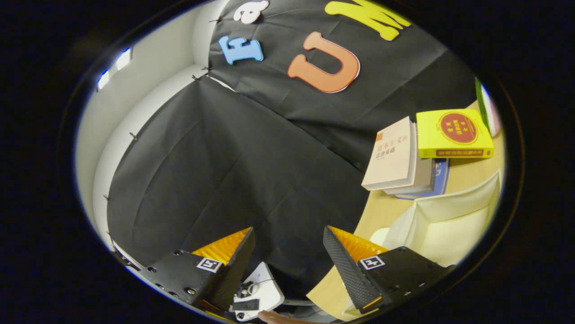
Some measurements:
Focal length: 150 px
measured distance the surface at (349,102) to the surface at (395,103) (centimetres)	23.3
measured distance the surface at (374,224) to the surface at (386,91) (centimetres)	60.3
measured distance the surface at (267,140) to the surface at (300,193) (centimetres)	40.4
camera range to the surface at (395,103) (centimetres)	45.4
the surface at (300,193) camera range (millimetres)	816
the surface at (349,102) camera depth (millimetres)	598
